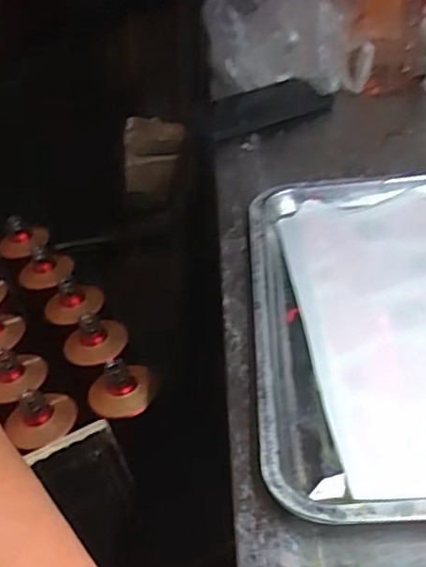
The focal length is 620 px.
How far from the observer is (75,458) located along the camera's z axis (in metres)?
0.533

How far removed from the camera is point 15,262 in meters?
0.963

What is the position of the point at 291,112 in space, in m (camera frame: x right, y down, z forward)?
(0.090, -0.187, 0.756)

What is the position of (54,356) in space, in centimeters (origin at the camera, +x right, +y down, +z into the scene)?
(-22.9, 10.9, 89.3)

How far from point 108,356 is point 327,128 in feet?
1.191

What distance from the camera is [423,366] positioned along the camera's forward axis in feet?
1.344

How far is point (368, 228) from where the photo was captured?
1.759ft

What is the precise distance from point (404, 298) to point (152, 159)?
58.0 cm

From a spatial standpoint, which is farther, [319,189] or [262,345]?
[319,189]

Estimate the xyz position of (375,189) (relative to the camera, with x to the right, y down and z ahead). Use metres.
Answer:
(0.144, -0.078, 0.573)

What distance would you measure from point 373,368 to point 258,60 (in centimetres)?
49.9

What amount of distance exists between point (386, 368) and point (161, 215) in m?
1.323

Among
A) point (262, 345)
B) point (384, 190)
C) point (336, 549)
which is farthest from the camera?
point (384, 190)

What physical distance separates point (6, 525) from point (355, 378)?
24.7 cm

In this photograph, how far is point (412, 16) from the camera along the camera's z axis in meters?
0.739

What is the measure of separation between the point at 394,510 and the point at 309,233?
0.288m

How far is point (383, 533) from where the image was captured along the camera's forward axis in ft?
1.014

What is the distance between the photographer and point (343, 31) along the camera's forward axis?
73.9 centimetres

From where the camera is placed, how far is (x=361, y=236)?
0.527 metres

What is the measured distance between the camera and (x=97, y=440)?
1.721ft

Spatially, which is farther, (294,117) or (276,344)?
(294,117)

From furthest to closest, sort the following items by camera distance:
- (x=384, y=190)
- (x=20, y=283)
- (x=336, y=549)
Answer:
(x=20, y=283) → (x=384, y=190) → (x=336, y=549)

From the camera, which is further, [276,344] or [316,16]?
[316,16]
